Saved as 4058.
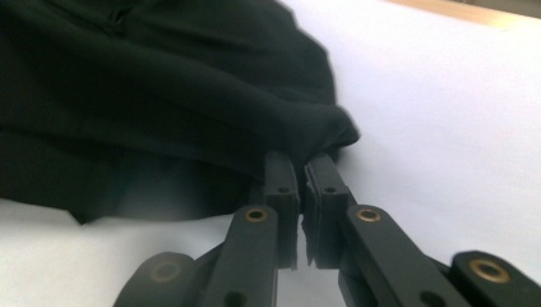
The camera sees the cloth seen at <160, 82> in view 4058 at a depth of 0.146 m.
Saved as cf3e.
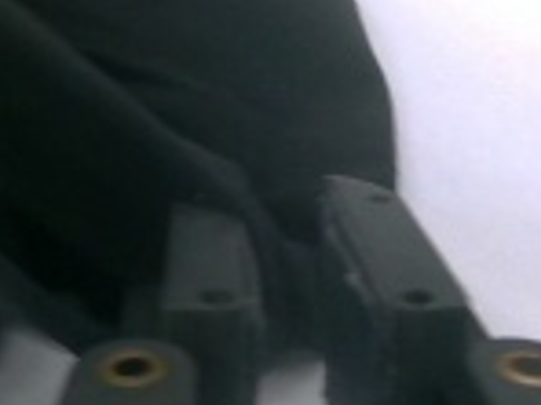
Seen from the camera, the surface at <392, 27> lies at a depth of 0.253 m.
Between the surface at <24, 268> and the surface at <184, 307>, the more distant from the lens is the surface at <24, 268>.
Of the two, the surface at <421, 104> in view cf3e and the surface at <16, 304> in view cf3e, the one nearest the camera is the surface at <16, 304> in view cf3e.
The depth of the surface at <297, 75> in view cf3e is 0.209 m.
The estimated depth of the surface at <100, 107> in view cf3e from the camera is 0.123 m.
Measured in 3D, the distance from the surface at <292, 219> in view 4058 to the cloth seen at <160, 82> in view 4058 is 0.108 m.
